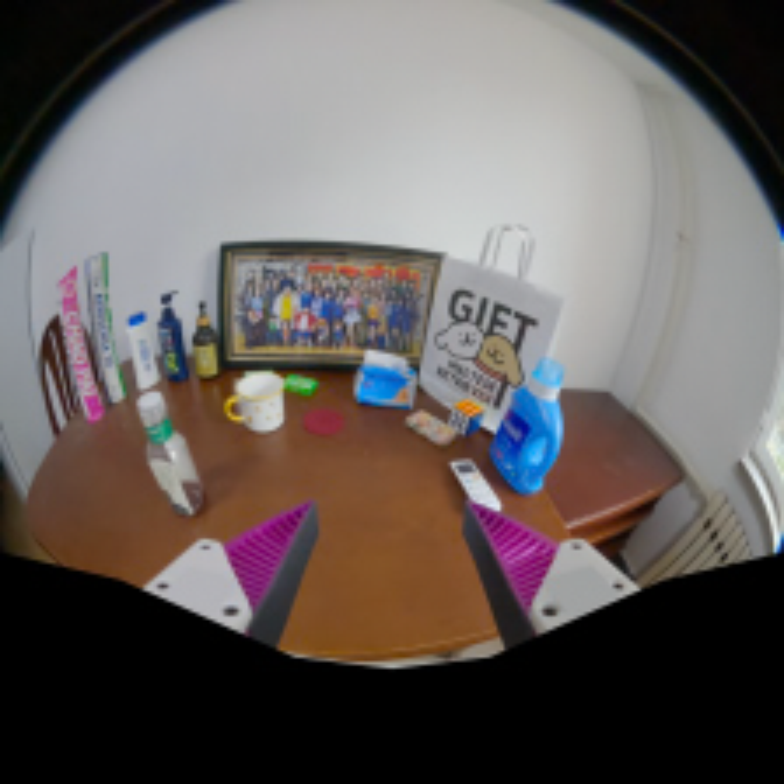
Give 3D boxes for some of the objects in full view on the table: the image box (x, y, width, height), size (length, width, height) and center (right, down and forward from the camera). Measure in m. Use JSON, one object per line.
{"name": "white remote control", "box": [452, 458, 48, 53], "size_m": [0.118, 0.048, 0.024], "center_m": [0.144, 0.168, 0.507]}

